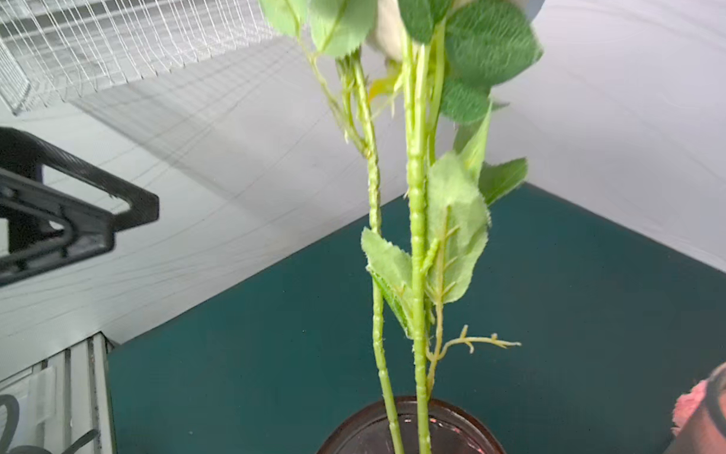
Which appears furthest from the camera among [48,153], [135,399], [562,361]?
[135,399]

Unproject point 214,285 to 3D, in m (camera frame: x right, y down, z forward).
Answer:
(-0.251, 0.096, 0.691)

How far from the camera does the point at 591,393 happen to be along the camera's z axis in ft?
1.35

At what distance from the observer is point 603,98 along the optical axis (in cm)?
59.2

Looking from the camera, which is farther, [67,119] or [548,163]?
[548,163]

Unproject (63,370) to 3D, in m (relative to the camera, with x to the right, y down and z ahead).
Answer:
(-0.412, 0.188, 0.560)

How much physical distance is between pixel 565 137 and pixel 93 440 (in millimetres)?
786

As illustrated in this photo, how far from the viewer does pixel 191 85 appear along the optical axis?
572 millimetres

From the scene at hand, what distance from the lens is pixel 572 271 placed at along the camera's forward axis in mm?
563

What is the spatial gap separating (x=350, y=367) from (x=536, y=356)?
22.7 centimetres

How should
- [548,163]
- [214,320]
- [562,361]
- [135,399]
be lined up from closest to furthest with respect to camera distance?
1. [562,361]
2. [135,399]
3. [214,320]
4. [548,163]

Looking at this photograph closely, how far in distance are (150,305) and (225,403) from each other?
0.835ft

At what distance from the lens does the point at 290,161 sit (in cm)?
68.7

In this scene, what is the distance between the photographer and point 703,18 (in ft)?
1.48

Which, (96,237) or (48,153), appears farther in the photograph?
(48,153)

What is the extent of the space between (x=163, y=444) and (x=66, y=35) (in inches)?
17.26

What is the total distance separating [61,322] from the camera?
1.934 ft

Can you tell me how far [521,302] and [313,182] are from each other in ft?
1.30

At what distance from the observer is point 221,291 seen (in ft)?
2.30

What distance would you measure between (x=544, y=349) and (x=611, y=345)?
0.08 metres

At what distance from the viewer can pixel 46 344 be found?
23.24 inches

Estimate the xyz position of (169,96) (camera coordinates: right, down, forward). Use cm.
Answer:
(-25.5, -15.8, 56.3)
